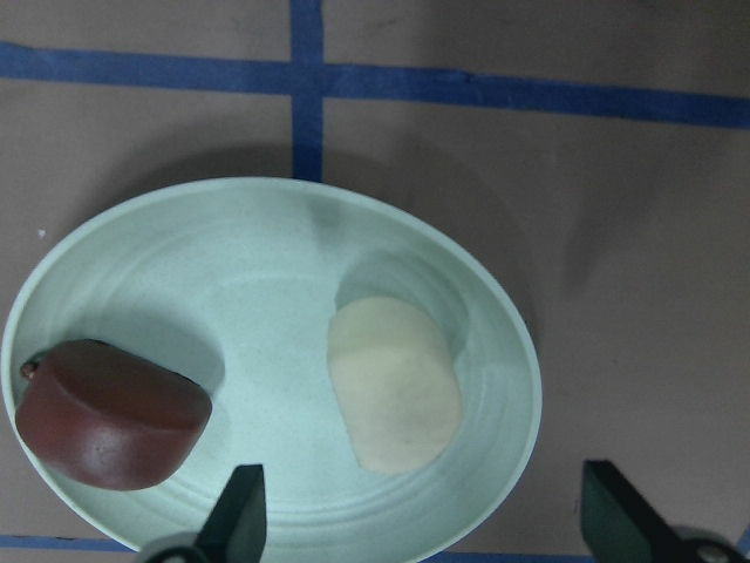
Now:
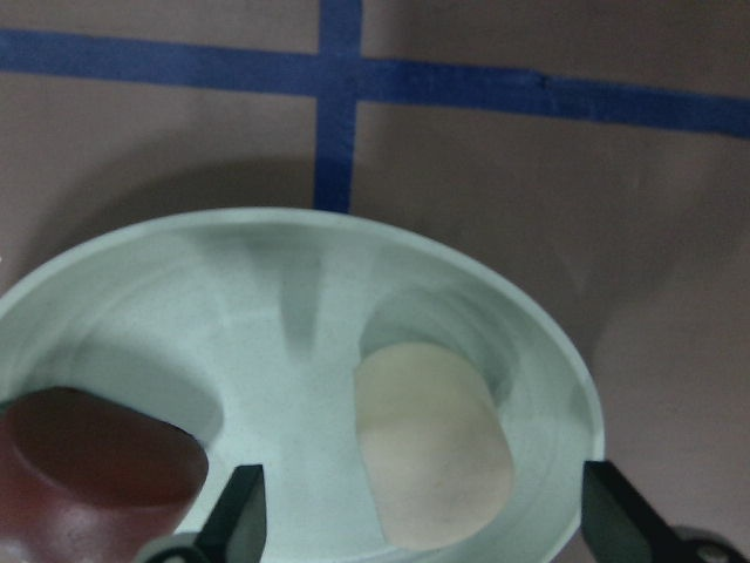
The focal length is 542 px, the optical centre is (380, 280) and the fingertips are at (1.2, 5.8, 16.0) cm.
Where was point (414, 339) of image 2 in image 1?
[379, 294]
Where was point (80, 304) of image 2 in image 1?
[106, 266]
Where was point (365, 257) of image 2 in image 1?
[335, 223]
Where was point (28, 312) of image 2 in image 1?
[66, 270]
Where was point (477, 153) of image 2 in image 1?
[421, 136]
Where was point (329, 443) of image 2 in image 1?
[315, 391]
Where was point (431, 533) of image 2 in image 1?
[395, 454]
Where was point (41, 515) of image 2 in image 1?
[76, 431]
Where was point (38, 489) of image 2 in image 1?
[73, 410]
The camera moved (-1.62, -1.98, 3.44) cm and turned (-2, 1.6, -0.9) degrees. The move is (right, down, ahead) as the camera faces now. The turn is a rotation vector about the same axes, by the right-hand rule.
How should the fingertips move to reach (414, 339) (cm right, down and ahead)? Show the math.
Same point in image 1: (379, 294)
Lens distortion: small
Without the rotation = (379, 294) rotated by (2, -1.6, 0.9) degrees = (364, 275)
Disparity in y = 275 - 339 = -64 px
Pixels from centre = 275 - 280 = -5 px
Depth = (focal length * move down - pixels from centre * move ahead) / disparity = (542 * (-1.98) - (-5) * 3.44) / (-64) = (-1073.16 - (-17.2)) / (-64) = -1055.96 / (-64) = 16.5 cm
Right of the camera = (x - centre x) * depth / focal length = (414 - 380) * 16.5 / 542 = 1.0 cm
Down from the camera = (y - centre y) * depth / focal length = (339 - 280) * 16.5 / 542 = 1.8 cm
From the fingertips = (right, down, depth) - fingertips = (1.0, 1.8, 16.5) - (1.2, 5.8, 16.0) = (-0.2, -4.0, 0.5) cm
Would closing now pinch that exact spot? no
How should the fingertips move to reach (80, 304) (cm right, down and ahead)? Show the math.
Same point in image 1: (106, 266)
Lens distortion: small
Without the rotation = (106, 266) rotated by (2, -1.6, 0.9) degrees = (87, 242)
Disparity in y = 242 - 304 = -62 px
Pixels from centre = 242 - 280 = -38 px
Depth = (focal length * move down - pixels from centre * move ahead) / disparity = (542 * (-1.98) - (-38) * 3.44) / (-62) = (-1073.16 - (-130.72)) / (-62) = -942.44 / (-62) = 15.2 cm
Right of the camera = (x - centre x) * depth / focal length = (80 - 380) * 15.2 / 542 = -8.4 cm
Down from the camera = (y - centre y) * depth / focal length = (304 - 280) * 15.2 / 542 = 0.7 cm
From the fingertips = (right, down, depth) - fingertips = (-8.4, 0.7, 15.2) - (1.2, 5.8, 16.0) = (-9.6, -5.1, -0.8) cm
Would closing now pinch that exact spot? no
